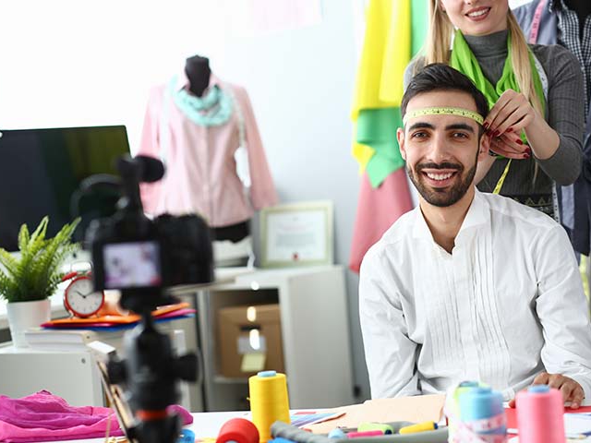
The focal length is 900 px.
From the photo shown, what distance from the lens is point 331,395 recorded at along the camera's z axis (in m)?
3.94

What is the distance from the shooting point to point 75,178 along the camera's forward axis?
11.0ft

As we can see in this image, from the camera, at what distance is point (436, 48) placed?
2.34 metres

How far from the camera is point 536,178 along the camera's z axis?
229 centimetres

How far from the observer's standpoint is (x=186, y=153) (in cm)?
388

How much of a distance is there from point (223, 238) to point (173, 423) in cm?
300

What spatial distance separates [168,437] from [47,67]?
3199 mm

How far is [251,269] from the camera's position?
13.5 feet

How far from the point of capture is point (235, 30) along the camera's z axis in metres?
4.30

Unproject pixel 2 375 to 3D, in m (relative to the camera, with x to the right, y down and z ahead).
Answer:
(-0.86, 0.45, 2.66)

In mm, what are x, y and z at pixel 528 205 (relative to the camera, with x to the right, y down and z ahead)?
(596, -41, 2281)

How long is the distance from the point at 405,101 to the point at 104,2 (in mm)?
2529

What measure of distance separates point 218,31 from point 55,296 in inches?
64.2

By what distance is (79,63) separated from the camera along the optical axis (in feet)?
13.2

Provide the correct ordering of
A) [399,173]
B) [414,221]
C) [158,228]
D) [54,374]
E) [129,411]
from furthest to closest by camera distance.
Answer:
[399,173], [54,374], [414,221], [129,411], [158,228]

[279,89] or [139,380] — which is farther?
[279,89]

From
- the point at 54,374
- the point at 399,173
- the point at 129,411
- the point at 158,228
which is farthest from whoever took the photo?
the point at 399,173

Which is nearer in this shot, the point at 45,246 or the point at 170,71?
the point at 45,246

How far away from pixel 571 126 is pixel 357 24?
1976mm

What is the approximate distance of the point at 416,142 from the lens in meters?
1.92

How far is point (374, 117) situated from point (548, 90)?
4.49ft

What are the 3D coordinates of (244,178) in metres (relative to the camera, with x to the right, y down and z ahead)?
(-0.24, -0.21, 4.29)

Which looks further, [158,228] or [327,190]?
[327,190]
